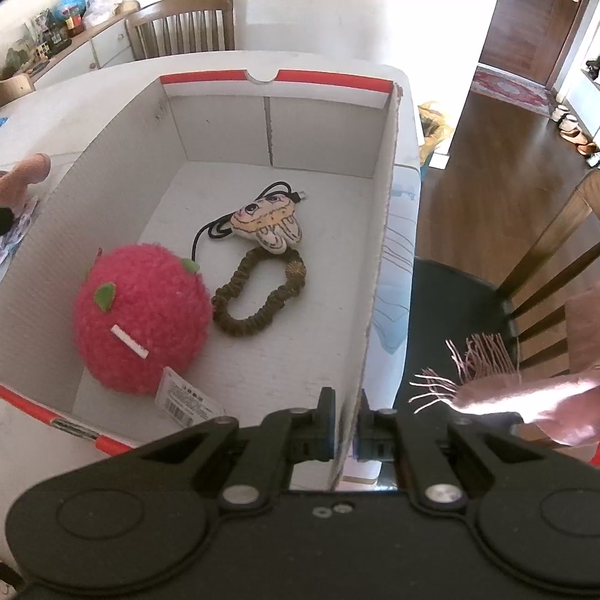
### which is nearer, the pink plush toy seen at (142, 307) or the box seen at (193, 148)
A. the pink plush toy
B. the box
A

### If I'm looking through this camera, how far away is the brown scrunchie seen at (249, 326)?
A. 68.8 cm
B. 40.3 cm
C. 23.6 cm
C

